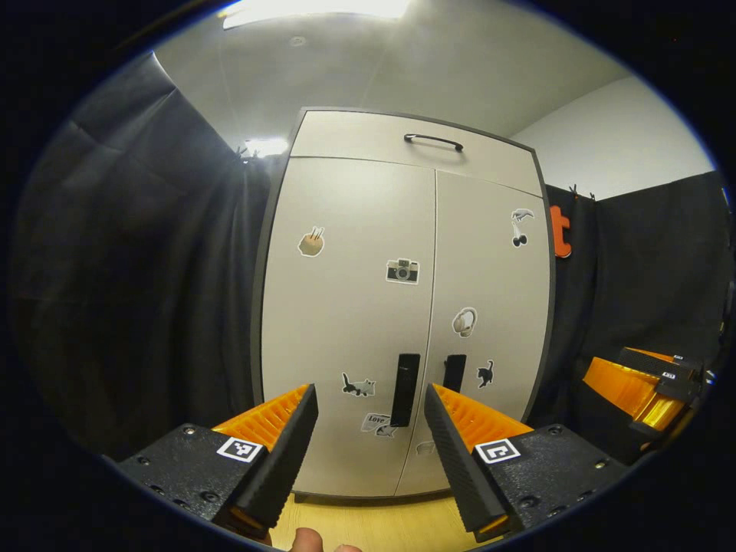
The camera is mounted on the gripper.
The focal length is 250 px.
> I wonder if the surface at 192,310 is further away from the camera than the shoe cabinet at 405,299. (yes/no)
Yes.
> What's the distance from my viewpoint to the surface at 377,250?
The camera is 33.9 cm from the surface at 377,250.
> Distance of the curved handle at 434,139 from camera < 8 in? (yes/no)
No.
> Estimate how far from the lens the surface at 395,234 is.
Somewhere near 34.3 cm.
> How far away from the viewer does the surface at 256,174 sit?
94.9 cm from the camera.
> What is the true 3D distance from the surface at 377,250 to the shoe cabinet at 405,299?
Just about 8.6 cm.
